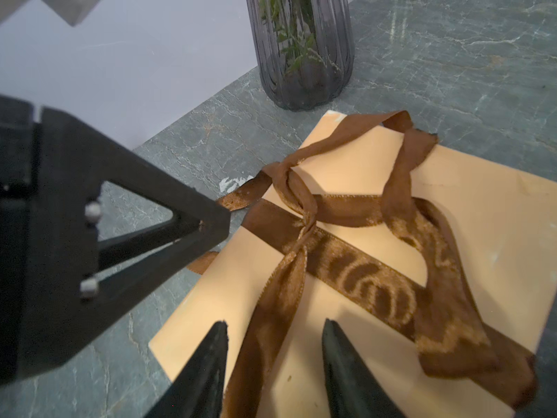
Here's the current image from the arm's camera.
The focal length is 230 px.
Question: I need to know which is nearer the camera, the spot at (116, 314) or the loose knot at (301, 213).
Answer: spot at (116, 314)

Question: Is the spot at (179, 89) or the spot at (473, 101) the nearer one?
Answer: spot at (473, 101)

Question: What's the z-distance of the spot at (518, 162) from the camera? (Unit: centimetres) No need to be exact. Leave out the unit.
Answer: 17

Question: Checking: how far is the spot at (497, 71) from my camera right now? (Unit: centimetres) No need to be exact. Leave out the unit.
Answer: 21

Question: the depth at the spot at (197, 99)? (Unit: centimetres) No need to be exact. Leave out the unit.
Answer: 35

